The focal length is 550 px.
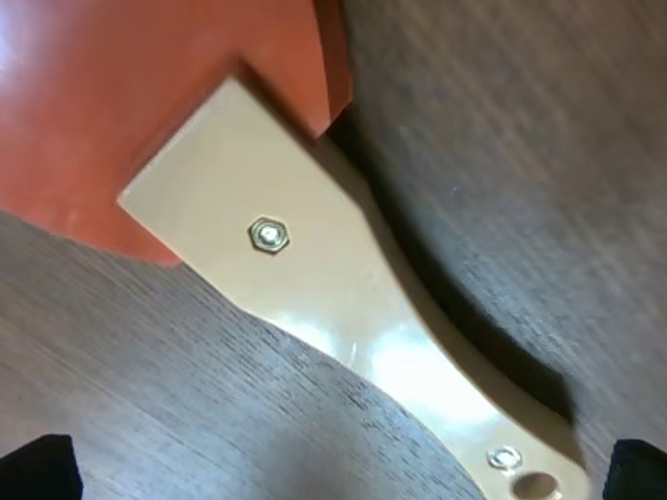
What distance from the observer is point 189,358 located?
0.461 feet

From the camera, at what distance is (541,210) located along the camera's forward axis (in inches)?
4.40

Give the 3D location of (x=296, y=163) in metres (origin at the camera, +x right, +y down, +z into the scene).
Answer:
(-0.006, -0.015, 0.095)

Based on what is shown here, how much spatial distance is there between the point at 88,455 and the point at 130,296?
6.3 cm

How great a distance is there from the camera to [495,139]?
4.17 inches

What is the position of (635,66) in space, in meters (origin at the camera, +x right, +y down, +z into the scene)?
(0.054, -0.033, 0.097)

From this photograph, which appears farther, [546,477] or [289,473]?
[289,473]

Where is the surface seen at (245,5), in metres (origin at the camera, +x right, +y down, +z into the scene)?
(-0.014, -0.039, 0.088)

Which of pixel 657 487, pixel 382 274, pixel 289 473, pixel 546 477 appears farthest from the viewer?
pixel 289 473

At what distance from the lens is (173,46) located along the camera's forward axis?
92 millimetres

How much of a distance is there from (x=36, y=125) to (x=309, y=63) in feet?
0.17

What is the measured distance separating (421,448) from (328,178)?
0.09 meters

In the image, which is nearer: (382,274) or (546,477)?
(382,274)

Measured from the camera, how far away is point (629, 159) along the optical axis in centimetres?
10.5

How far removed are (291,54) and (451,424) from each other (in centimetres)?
8.3

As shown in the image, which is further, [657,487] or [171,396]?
[171,396]

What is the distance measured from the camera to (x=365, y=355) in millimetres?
113

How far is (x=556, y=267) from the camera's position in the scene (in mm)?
118

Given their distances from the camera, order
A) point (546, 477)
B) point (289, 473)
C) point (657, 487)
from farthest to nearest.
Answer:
point (289, 473) → point (546, 477) → point (657, 487)

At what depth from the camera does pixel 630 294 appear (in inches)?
4.68

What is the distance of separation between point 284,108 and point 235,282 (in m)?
0.04

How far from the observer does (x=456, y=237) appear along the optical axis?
117mm

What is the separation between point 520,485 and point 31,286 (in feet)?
0.42
